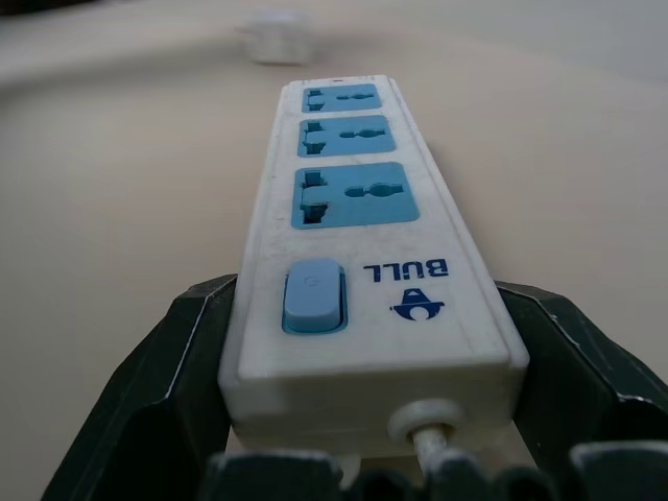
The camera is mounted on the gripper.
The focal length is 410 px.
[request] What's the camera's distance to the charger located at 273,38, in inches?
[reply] about 11.8 inches
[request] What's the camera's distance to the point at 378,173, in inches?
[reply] about 4.7 inches
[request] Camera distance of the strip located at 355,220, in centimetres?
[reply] about 9.9 centimetres
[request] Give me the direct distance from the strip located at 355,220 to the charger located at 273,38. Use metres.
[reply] about 0.254 metres
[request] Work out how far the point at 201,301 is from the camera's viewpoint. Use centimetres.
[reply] about 7.4 centimetres
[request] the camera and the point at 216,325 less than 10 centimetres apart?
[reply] yes
